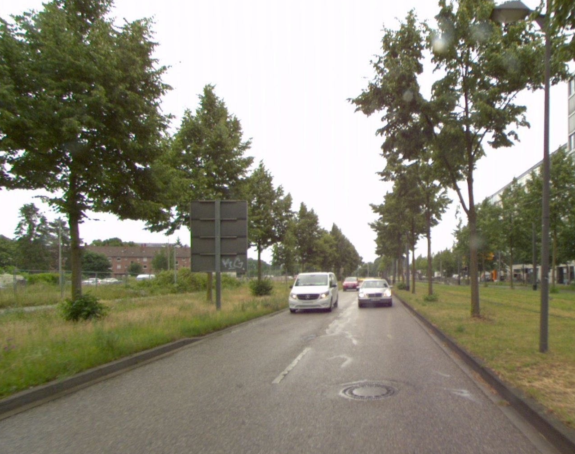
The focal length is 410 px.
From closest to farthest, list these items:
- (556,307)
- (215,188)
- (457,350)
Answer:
1. (457,350)
2. (556,307)
3. (215,188)

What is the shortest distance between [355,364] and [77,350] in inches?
207

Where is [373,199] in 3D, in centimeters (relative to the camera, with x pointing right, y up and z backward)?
(686, 210, -3138)

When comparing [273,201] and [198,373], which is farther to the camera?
[273,201]

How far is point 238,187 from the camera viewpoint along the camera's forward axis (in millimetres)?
23910

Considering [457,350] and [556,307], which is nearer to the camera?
[457,350]

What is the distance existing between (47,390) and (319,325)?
8.63m

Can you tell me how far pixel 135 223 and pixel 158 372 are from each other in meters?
9.02

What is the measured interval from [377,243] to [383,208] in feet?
64.0

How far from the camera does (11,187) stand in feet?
43.9

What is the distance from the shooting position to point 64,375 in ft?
23.1

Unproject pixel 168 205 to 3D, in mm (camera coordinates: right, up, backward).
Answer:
(-3927, 669, -15844)

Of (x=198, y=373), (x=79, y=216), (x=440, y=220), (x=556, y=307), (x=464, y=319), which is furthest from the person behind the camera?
(x=440, y=220)

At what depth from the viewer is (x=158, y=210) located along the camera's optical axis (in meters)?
13.8

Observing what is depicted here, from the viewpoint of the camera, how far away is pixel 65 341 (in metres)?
9.21

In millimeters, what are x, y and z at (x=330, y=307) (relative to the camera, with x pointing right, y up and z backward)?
(2016, -3633, -18105)

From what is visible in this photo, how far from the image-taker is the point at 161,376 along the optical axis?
7.53 m

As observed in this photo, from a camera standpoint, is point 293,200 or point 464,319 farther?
point 293,200

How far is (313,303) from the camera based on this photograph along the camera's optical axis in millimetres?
17878

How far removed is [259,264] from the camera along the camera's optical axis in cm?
3324

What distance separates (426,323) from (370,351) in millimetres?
4148

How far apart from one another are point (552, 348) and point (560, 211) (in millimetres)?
27744

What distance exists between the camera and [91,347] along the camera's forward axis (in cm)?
828
